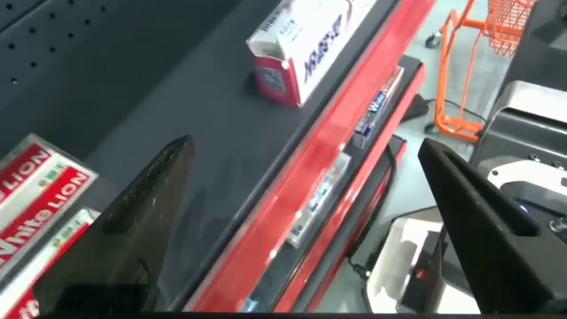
What distance is the spot at (209, 177) from the camera at? Round it.
23cm.

What depth would a depth sensor at the camera report for the spot at (487, 55)? Round it.
136cm.

Could you estimate how far the spot at (215, 245) is from the camera? Round it.
21cm.

Compute the depth of the spot at (221, 164) in camera coordinates. Round it.
24cm.

The spot at (306, 245) and the spot at (386, 296): which is further from the camera?
The spot at (386, 296).

What distance is the spot at (463, 55) from the camera at? Round it.
137cm.

Please estimate how far the spot at (215, 245) lies from the spot at (221, 164). Round it.
7cm.

